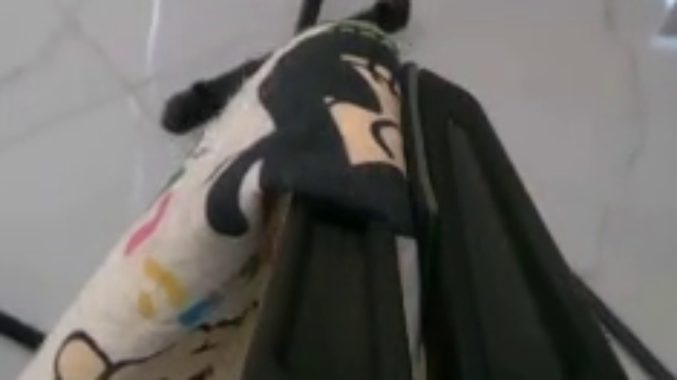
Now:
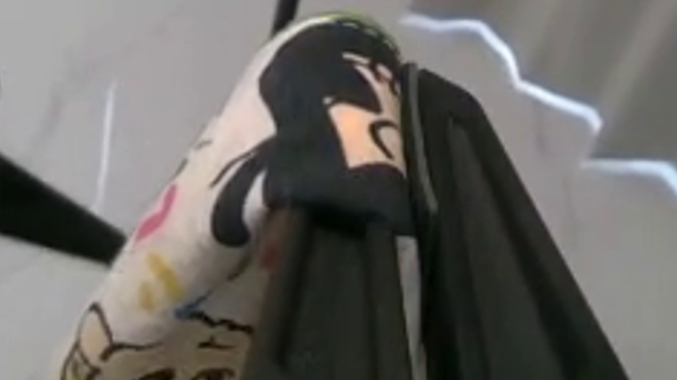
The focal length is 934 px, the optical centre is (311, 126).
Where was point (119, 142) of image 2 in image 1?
[171, 0]
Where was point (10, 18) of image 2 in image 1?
out of view
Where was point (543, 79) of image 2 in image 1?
out of view
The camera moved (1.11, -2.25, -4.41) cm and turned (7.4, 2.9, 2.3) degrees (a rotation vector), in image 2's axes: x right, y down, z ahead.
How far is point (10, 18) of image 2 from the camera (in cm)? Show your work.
In image 1: out of view, so can't triangulate
Estimated depth ≈ 150.4 cm
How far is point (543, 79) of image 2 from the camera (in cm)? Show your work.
In image 1: out of view, so can't triangulate
Estimated depth ≈ 162.3 cm
